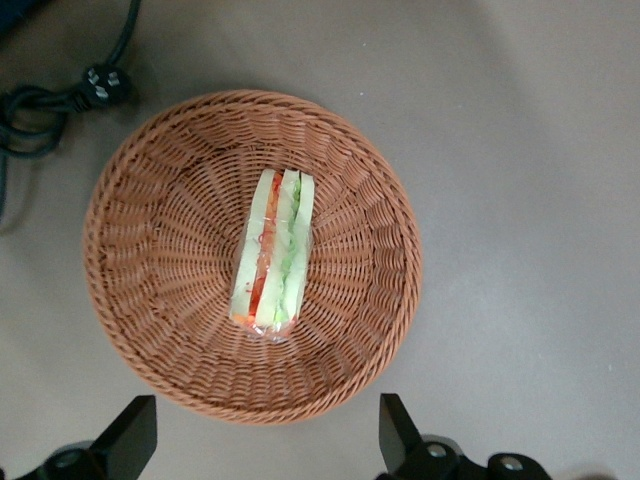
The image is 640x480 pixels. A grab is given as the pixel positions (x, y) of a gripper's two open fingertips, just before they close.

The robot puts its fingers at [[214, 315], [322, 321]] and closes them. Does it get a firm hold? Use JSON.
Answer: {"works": true}

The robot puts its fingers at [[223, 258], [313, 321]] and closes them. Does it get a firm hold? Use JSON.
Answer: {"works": true}

